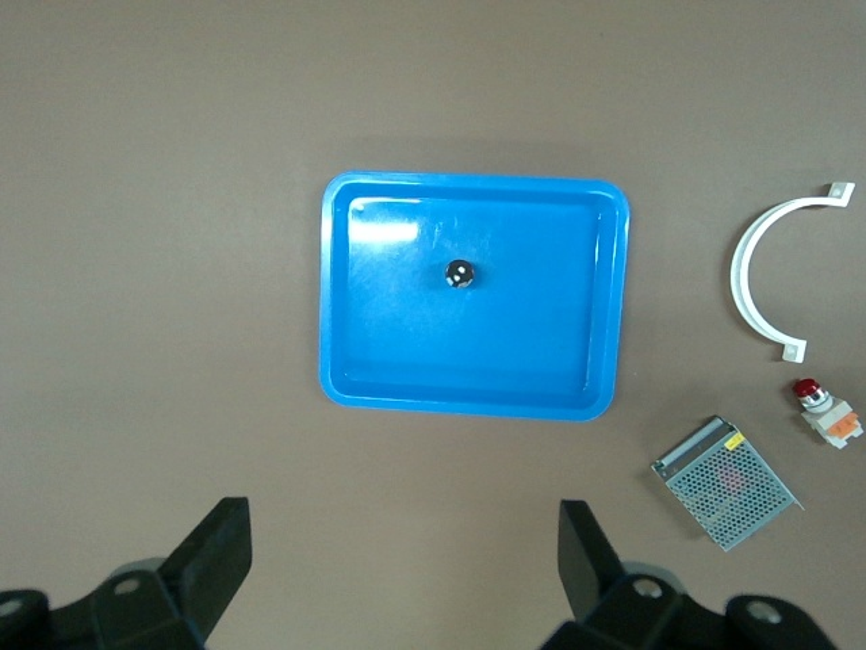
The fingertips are 45.6 cm off the table.
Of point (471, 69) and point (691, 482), point (471, 69) is lower.
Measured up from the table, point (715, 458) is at 3.6 cm.
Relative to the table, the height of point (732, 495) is 3.6 cm.
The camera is 61.1 cm above the table.
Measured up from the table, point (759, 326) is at 1.7 cm.
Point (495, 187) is 2.7 cm above the table.
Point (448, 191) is 1.6 cm above the table.
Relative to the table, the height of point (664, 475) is 2.4 cm.
